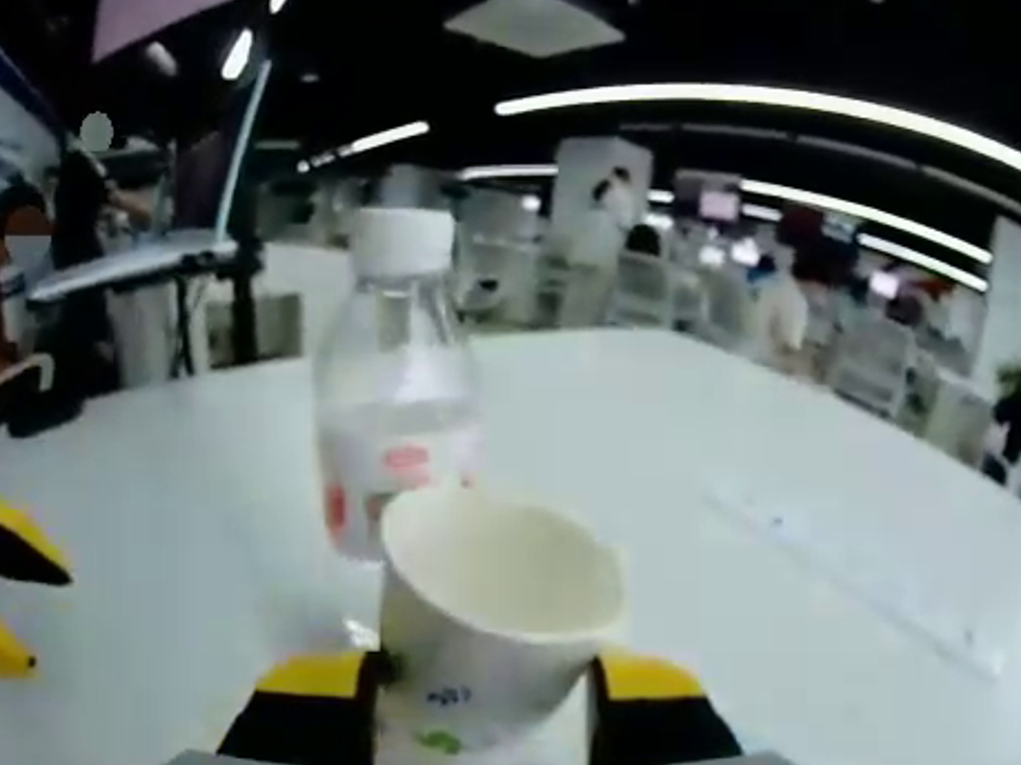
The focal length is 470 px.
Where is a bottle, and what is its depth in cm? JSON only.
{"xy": [390, 408], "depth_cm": 13.6}
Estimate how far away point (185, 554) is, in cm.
22.9
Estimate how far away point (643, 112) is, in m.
3.60
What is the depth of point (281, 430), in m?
0.38
